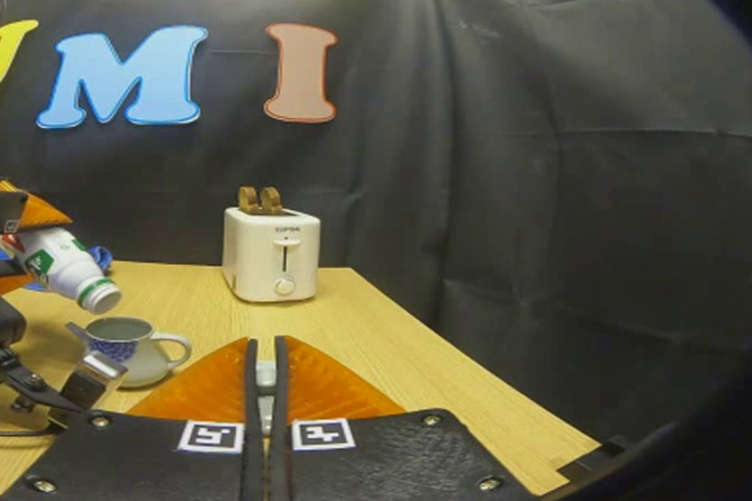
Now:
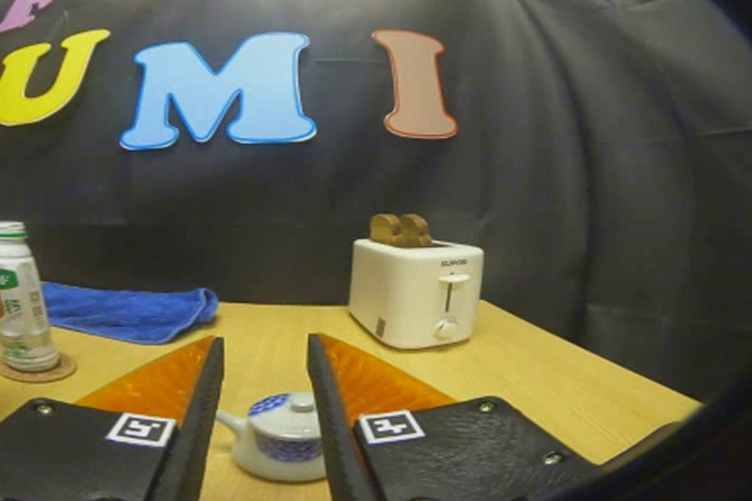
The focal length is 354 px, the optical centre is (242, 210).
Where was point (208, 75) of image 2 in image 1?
[115, 64]
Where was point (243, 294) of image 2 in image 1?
[132, 254]
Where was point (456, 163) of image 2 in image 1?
[333, 145]
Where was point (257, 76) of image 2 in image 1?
[157, 66]
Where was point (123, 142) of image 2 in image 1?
[39, 121]
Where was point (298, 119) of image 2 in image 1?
[185, 104]
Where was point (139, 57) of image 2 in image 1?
[60, 46]
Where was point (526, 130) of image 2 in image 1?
[405, 119]
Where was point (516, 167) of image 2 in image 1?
[390, 152]
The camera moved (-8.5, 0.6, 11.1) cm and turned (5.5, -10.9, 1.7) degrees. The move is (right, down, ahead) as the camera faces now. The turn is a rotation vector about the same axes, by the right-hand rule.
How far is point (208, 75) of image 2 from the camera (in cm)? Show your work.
In image 1: (115, 64)
Lens distortion: too large to triangulate
Depth by eye ≈ 63.1 cm
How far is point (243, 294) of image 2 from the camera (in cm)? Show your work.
In image 1: (132, 254)
Lens distortion: too large to triangulate
Depth by eye ≈ 63.4 cm
